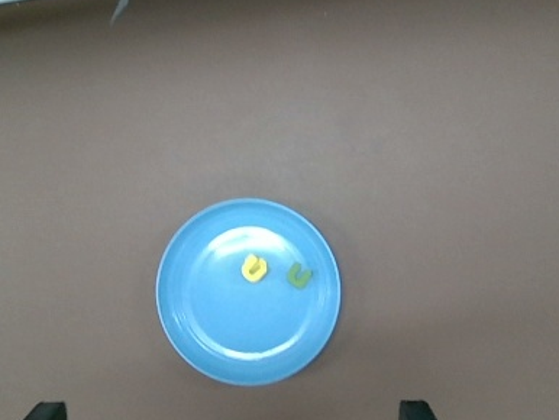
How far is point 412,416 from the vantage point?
0.140 metres

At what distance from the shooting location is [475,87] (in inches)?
24.61

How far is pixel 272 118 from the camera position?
63.1cm

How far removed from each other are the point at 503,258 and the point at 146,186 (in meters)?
0.402

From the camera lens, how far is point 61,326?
62.7 centimetres

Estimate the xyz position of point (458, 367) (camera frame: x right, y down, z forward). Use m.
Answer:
(0.194, 0.170, 0.612)

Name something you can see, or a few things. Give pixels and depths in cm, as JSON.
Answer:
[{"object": "blue plate", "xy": [223, 338], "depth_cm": 61.3}]

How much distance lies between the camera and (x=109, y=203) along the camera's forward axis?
63.2 cm

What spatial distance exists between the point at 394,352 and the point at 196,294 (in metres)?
0.225

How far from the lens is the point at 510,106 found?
2.044ft

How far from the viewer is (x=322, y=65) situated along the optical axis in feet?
2.071

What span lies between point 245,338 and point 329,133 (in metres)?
0.243

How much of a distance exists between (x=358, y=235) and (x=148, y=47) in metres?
0.321

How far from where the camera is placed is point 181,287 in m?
0.613

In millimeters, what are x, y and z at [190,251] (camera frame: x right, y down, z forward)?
(-98, 45, 615)
